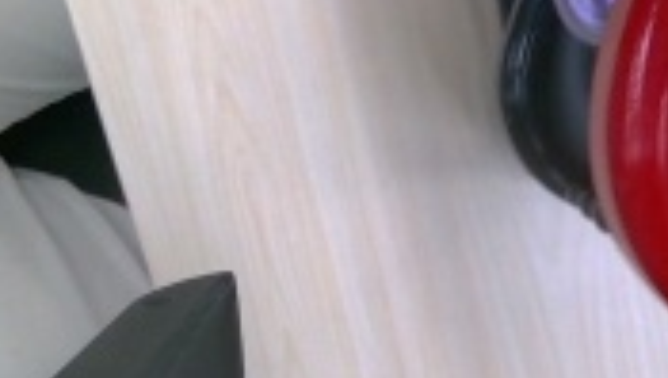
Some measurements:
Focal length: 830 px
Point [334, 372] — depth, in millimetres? 519
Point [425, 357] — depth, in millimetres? 511
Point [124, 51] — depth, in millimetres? 502
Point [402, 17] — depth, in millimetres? 480
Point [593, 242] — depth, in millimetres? 486
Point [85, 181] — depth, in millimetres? 696
